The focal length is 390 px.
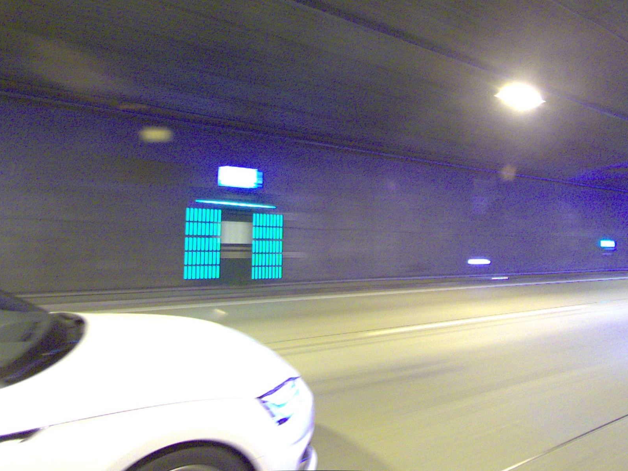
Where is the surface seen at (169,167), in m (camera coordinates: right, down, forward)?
(-3.62, -1.66, 9.80)

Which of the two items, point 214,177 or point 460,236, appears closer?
point 214,177

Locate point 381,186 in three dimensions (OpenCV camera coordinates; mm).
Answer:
(2318, -1623, 13168)

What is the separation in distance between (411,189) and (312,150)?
13.7 feet

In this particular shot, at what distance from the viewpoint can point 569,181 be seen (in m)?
18.7

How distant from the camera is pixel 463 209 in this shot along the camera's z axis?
15.1 m

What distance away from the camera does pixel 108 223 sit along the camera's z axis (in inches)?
358

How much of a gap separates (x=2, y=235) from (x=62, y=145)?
218 centimetres

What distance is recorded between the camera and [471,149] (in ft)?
46.6

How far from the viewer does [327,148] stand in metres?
12.1

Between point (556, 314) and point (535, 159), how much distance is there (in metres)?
10.5

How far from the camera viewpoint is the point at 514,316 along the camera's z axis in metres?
7.35

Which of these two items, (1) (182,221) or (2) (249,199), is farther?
(2) (249,199)

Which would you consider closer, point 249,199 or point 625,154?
point 249,199

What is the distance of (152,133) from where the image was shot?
963cm

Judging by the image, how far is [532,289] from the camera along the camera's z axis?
1118 cm

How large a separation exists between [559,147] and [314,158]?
31.6 feet

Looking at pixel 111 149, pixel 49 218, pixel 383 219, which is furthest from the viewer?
pixel 383 219

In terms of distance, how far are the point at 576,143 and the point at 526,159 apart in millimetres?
2079

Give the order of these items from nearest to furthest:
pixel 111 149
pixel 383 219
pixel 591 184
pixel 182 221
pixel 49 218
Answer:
pixel 49 218 → pixel 111 149 → pixel 182 221 → pixel 383 219 → pixel 591 184

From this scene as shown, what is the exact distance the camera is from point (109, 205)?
9117 mm

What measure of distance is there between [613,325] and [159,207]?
32.4 feet

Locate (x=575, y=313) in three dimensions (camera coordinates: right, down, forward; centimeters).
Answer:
(528, 151, 771)
